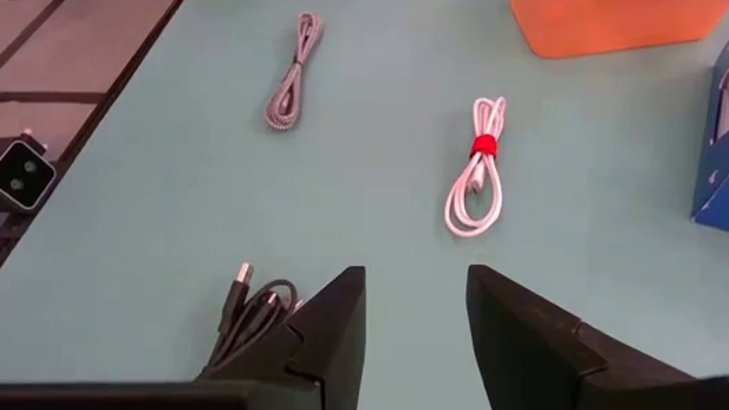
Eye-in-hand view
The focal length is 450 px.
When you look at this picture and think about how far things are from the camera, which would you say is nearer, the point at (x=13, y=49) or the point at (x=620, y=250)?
The point at (x=620, y=250), I think.
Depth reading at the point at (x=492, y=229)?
Approximately 310 mm.
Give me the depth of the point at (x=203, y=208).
Depth: 354 mm.
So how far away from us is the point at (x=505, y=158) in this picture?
Around 346 mm.
